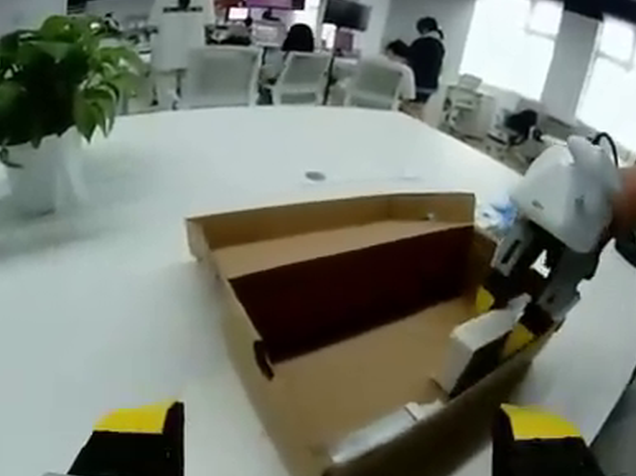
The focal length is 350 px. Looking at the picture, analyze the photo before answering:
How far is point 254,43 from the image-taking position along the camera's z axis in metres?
3.048

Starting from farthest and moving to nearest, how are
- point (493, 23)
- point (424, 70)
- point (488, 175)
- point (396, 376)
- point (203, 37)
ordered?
point (493, 23)
point (424, 70)
point (203, 37)
point (488, 175)
point (396, 376)

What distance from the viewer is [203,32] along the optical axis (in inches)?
88.35

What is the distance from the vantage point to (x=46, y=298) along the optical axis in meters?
0.302

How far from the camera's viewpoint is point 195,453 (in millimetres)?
210

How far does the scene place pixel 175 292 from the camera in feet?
1.145

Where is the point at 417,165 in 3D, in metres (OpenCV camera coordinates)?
(0.237, -0.176, 0.804)

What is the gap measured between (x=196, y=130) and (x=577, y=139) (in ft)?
2.699

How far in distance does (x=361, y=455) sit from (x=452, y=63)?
639.2 centimetres

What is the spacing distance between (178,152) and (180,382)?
0.552 m

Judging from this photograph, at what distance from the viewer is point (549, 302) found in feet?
0.797

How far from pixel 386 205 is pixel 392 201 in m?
0.012

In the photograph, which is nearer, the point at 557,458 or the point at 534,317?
the point at 557,458

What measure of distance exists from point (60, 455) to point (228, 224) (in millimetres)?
300

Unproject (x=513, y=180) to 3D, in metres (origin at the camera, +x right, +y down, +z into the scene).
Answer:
(0.551, -0.173, 0.876)

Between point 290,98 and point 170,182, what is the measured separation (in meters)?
2.470

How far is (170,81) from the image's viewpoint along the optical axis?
7.548ft

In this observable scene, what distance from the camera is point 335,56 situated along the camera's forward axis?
137.00 inches

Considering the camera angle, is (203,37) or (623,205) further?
(203,37)

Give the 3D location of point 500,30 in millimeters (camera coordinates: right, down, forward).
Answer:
(2842, -3403, 4325)

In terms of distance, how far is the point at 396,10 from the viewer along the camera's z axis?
596.5 cm

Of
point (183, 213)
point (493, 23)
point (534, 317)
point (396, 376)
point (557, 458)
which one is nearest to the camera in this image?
point (557, 458)

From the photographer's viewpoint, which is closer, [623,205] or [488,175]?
[623,205]
